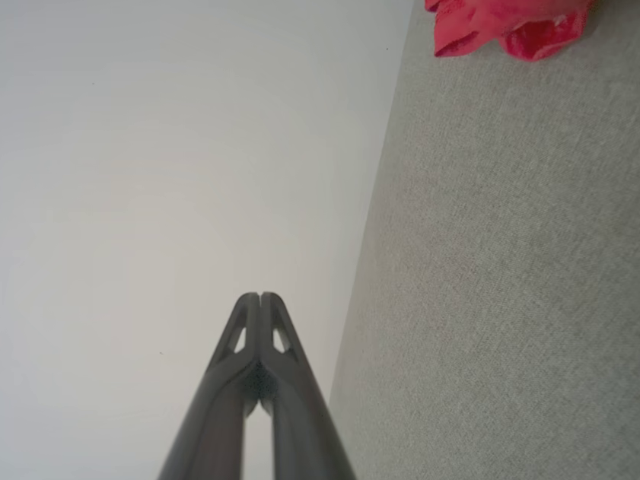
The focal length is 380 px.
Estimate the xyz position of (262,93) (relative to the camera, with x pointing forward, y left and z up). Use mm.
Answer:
(525, 81, 208)

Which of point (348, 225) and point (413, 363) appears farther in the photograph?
point (348, 225)

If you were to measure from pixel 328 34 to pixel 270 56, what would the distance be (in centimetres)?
8.2

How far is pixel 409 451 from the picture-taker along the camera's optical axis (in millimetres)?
300

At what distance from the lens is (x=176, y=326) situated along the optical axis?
661 millimetres

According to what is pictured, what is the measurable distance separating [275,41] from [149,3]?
169mm

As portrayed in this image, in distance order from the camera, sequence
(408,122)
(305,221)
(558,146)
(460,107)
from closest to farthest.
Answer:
(558,146)
(460,107)
(408,122)
(305,221)

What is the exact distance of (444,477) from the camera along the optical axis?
0.250 meters

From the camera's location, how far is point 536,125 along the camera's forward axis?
180 mm

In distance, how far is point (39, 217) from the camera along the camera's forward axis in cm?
51.3

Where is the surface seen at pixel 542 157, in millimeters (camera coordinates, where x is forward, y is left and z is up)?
(177, -95, 36)

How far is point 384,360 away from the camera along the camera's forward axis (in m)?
0.346

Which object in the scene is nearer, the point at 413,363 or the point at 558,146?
the point at 558,146

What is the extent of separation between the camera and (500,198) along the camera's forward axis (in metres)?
0.202

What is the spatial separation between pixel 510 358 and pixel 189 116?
483mm

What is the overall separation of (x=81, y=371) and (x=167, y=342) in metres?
0.178

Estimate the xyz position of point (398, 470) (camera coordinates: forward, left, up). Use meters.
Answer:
(0.317, -0.063, -0.188)

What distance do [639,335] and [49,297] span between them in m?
0.714

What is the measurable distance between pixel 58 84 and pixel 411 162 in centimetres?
46.3

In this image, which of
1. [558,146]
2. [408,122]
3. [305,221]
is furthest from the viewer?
[305,221]

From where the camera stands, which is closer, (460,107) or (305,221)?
(460,107)

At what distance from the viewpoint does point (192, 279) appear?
0.631 m

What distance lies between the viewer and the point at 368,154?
1.969 feet
